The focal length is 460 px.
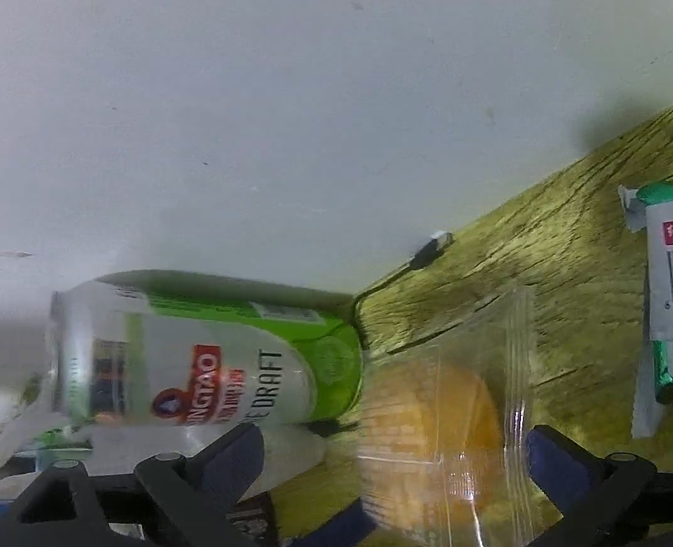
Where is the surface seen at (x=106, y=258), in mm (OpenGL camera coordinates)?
(-106, 9, -200)

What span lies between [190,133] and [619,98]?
6.34 inches

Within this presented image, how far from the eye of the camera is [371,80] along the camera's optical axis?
143mm

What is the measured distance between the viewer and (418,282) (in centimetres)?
24.9

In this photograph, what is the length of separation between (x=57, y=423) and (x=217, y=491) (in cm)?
16.1

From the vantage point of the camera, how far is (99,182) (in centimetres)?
16.0

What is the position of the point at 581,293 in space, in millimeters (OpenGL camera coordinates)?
(99, -7, -174)

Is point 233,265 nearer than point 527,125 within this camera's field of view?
No

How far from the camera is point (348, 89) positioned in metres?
0.146

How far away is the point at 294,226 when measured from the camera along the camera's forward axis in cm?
21.1

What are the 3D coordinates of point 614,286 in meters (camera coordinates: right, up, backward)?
(0.109, -0.003, -0.164)

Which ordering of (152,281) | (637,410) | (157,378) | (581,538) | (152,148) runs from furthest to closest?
(152,281)
(157,378)
(152,148)
(637,410)
(581,538)

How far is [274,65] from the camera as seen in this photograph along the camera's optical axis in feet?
0.435

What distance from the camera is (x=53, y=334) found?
17.6cm

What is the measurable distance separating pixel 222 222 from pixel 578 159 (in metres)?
0.157

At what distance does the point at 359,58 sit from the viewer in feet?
0.440

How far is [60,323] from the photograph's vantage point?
6.90 inches

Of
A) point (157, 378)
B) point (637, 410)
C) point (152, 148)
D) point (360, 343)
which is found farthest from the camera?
point (360, 343)

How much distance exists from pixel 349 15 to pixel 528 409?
0.539 ft

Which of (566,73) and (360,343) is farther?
(360,343)

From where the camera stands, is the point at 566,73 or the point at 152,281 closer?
the point at 566,73

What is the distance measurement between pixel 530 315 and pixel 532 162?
0.220 ft

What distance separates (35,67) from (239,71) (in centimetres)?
6.4
